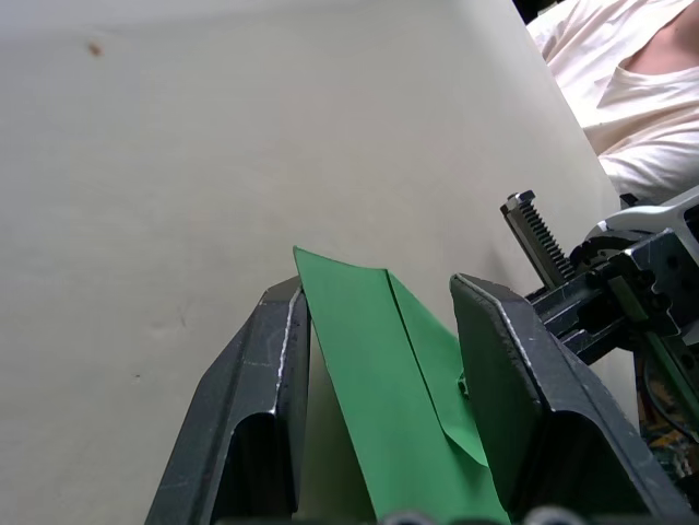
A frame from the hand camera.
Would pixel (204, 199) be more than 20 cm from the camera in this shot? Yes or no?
No.
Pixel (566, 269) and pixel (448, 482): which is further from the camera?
Pixel (566, 269).
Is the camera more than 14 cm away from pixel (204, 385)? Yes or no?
No.
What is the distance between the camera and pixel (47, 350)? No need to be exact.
8 cm.
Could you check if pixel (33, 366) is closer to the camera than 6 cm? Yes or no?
No.
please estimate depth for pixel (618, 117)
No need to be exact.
82 cm.
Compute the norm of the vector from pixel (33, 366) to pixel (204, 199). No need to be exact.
6 cm.
